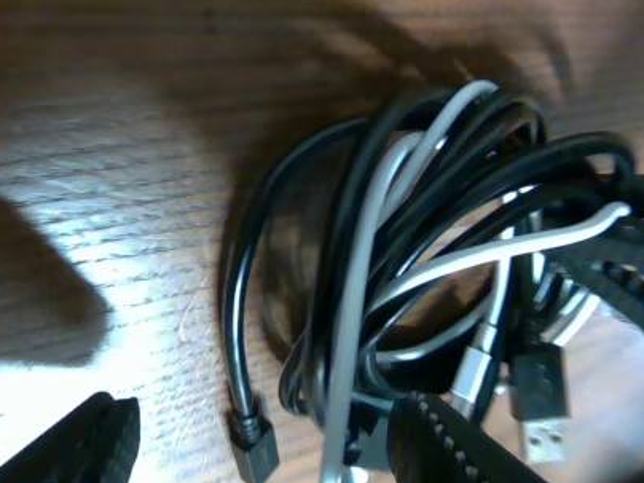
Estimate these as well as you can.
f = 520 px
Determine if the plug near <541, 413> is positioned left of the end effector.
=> Nope
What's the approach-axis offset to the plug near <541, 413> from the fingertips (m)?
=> 0.040 metres
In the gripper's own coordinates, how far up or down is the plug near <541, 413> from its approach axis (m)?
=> Down by 0.038 metres
